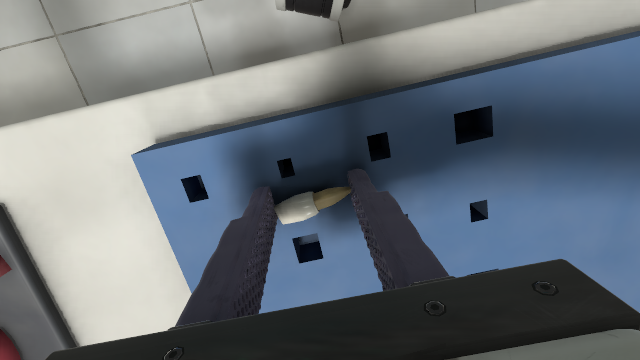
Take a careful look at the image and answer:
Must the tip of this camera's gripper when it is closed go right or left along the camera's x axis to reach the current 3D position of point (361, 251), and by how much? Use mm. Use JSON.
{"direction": "right", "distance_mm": 36}

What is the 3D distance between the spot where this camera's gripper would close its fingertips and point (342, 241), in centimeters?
4.3

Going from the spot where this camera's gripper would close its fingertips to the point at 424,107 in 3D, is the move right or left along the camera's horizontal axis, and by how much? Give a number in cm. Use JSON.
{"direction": "right", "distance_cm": 7.1}

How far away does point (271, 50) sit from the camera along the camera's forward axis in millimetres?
929

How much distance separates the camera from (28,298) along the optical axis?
252mm

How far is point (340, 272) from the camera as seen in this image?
9.14 inches

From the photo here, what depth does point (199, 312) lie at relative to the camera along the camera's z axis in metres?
0.097

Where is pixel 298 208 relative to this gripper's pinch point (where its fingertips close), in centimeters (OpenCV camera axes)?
(-0.8, 0.8, -1.2)

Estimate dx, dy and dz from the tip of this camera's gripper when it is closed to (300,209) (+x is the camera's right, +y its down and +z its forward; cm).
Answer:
(-0.7, 0.9, -1.2)

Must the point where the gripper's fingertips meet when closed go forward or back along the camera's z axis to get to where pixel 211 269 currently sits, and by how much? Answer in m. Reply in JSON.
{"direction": "back", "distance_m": 0.088}

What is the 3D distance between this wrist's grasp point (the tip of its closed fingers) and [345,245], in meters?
0.047

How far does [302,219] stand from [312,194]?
0.017m

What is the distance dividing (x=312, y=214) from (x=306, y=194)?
13 mm

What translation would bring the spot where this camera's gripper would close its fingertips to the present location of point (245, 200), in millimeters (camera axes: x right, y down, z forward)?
(-45, 4, 3)

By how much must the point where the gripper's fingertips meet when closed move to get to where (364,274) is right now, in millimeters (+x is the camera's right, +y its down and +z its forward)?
(39, 61, 26)

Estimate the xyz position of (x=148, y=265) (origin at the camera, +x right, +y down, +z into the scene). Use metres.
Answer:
(-0.143, 0.071, 0.260)

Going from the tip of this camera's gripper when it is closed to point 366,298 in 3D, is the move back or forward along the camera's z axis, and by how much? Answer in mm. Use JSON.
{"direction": "back", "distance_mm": 133}

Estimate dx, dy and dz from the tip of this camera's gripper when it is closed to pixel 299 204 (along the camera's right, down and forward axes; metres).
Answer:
(-0.007, 0.005, -0.012)

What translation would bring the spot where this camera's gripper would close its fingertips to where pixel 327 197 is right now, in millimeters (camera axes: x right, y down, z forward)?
(10, 1, -12)

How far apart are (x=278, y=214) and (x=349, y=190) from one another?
0.161ft
